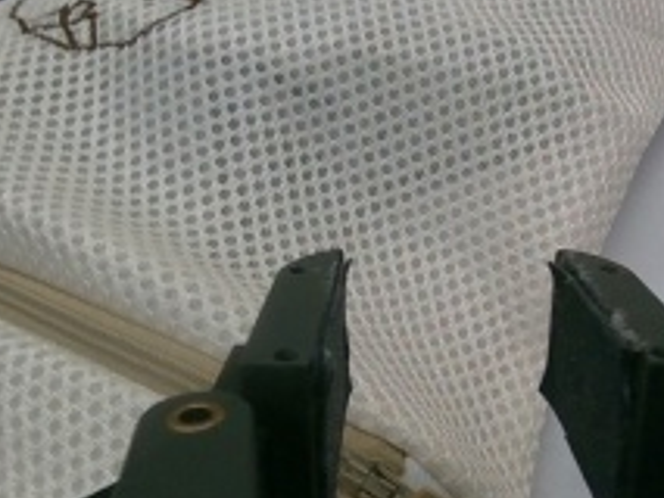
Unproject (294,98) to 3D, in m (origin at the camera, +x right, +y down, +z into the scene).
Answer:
(-0.008, -0.036, 0.167)

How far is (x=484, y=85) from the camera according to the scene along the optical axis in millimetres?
170

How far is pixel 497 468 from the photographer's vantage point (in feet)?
0.380

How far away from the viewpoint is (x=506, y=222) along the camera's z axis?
0.158 m

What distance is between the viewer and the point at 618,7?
7.73 inches

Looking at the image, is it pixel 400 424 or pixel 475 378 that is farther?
pixel 475 378

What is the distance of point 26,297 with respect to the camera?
145mm

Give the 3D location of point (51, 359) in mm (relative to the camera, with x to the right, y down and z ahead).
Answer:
(-50, 20, 127)

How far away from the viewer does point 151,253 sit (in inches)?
5.64

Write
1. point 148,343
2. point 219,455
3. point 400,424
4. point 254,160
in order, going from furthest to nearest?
point 254,160 → point 148,343 → point 400,424 → point 219,455

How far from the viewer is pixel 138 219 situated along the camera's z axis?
0.511 ft

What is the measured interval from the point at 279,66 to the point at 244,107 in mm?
14

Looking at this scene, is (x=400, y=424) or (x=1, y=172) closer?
(x=400, y=424)

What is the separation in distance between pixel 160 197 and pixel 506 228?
0.080 m

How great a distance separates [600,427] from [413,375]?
0.173 feet

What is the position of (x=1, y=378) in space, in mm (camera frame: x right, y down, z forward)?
(-59, 23, 128)

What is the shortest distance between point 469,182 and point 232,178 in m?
0.056

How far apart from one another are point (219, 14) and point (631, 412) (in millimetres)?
150

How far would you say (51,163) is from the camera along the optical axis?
6.58 inches

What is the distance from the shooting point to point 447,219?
0.521 ft

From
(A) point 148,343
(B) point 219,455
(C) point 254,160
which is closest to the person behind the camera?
(B) point 219,455

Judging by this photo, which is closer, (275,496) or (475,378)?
(275,496)

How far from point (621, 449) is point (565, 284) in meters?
0.025
